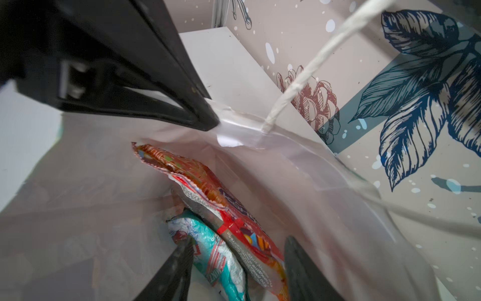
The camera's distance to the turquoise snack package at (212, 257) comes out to 217mm.
